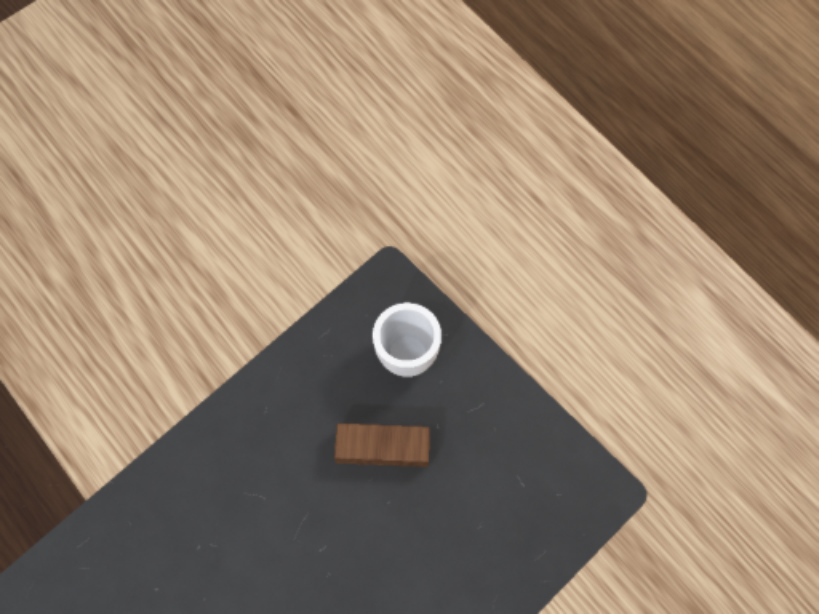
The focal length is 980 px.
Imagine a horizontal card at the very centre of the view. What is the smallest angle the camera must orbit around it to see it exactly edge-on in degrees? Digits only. 69
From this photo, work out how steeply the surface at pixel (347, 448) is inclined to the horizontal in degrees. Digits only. 1
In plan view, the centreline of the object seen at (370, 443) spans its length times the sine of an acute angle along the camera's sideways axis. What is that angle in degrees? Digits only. 86
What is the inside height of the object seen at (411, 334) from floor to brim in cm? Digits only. 4.2
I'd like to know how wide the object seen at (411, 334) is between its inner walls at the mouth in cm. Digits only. 4.0
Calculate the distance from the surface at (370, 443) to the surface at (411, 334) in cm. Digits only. 9.3
